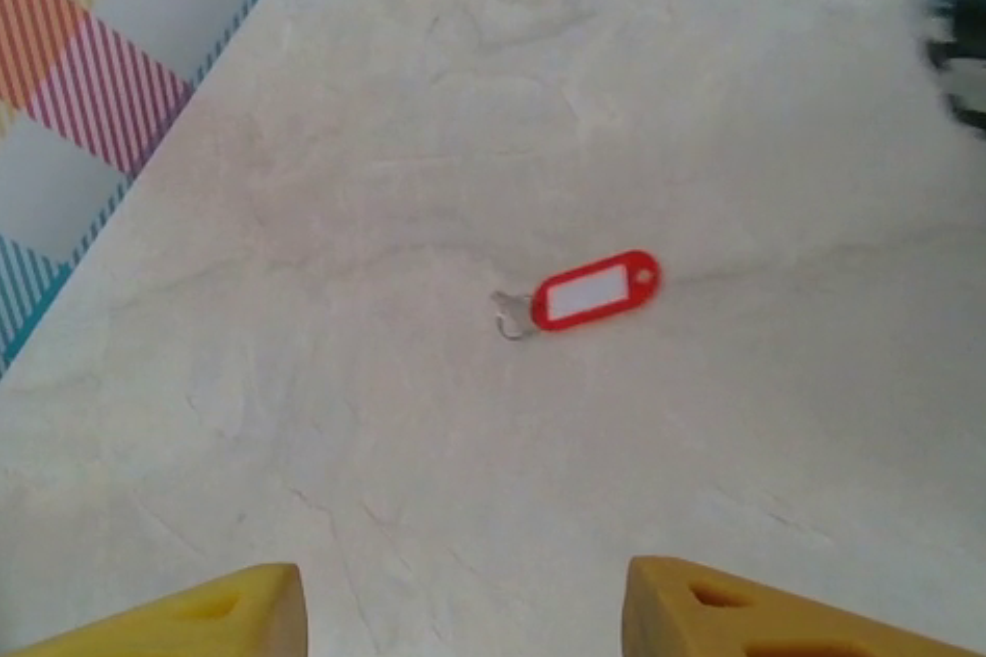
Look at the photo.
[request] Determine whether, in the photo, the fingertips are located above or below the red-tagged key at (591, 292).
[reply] Below.
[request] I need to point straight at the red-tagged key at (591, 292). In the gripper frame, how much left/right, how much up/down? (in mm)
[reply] 47 right, then 50 down
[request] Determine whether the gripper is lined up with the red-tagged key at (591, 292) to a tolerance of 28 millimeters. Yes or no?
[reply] No.
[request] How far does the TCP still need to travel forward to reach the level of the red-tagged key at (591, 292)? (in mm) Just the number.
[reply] 185
